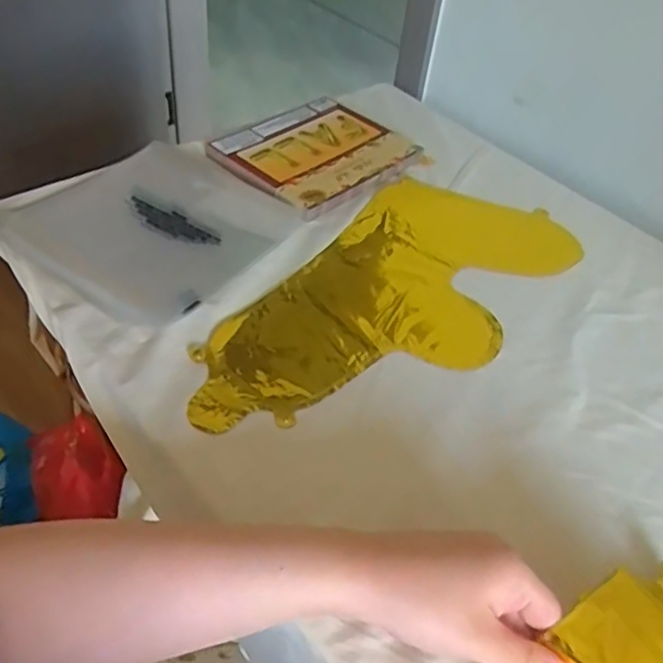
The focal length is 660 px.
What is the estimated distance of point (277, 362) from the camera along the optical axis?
21.42 inches

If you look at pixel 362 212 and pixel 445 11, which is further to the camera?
pixel 445 11

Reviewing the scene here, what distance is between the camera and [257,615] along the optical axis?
0.36 metres

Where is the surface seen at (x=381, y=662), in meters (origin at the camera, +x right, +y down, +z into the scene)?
(0.029, 0.195, 0.386)

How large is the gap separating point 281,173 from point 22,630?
51.5 cm

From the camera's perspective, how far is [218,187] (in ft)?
2.33

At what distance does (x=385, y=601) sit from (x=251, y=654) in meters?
0.31

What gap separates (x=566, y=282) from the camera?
65.7 centimetres

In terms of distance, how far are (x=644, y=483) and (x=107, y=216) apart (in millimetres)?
545

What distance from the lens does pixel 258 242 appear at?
639mm

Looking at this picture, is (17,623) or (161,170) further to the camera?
(161,170)

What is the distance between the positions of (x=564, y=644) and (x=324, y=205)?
0.47 metres

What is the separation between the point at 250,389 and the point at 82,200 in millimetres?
308

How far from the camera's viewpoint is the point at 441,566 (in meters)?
0.35

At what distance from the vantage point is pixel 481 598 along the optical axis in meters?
0.35

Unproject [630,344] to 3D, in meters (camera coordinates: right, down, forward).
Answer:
(0.273, 0.012, 0.597)

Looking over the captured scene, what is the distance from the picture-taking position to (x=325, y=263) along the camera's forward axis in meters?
0.64

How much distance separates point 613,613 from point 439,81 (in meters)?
0.90

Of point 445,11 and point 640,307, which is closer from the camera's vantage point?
point 640,307

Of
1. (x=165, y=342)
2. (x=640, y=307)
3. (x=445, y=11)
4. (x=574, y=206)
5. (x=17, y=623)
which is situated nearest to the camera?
(x=17, y=623)

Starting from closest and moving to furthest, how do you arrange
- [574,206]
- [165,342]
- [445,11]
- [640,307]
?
[165,342]
[640,307]
[574,206]
[445,11]

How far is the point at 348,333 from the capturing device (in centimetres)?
57.9

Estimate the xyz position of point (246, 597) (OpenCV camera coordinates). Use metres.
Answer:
(-0.046, 0.144, 0.355)
